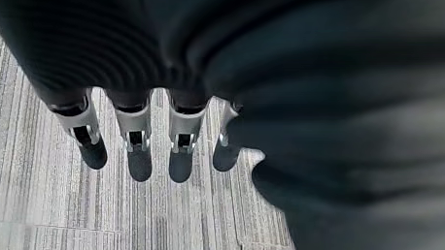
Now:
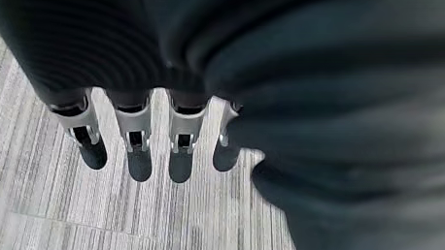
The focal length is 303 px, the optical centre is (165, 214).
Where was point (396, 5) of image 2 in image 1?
on the gripper
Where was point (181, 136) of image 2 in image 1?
on the gripper
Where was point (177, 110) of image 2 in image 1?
on the gripper
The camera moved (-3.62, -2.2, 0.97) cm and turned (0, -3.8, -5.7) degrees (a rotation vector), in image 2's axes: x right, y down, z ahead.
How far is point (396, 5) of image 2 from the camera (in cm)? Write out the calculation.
Match in image 1: it moves with the camera, so can't triangulate
Depth ≈ 4.4 cm
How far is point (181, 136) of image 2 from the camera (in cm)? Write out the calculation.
Match in image 1: it moves with the camera, so can't triangulate
Depth ≈ 16.1 cm
